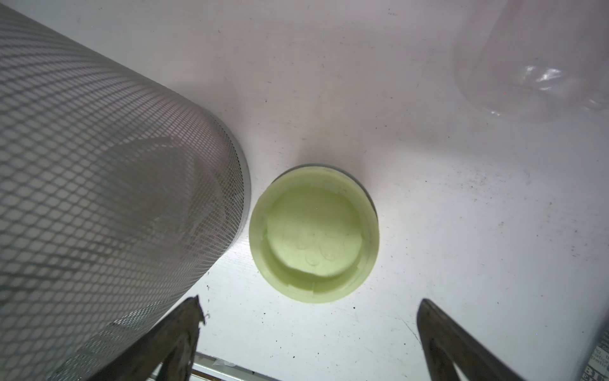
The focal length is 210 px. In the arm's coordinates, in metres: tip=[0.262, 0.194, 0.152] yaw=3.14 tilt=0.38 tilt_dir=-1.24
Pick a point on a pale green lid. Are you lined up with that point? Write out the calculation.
Pale green lid: at (314, 224)
Spot straight below the gripper: (317, 264)
Error right in the picture ~ -0.002 m
Error up in the picture ~ 0.027 m
Picture right, in the arm's axes = (cos(yaw), sin(yaw)) = (cos(3.14), sin(3.14)) = (-1.000, 0.002)
Picture up, in the arm's axes = (-sin(yaw), cos(yaw)) = (-0.002, -1.000)
Move = error right * picture right + error up * picture up = -0.002 * (-1.000, 0.002) + 0.027 * (-0.002, -1.000) = (0.002, -0.027) m
Goal = tip + move = (0.262, 0.194) + (0.002, -0.027) = (0.264, 0.167) m
Distance to move = sqrt(0.002**2 + (-0.027)**2) = 0.027 m
Lined up (within 0.02 m)? 0.027 >= 0.02, so no
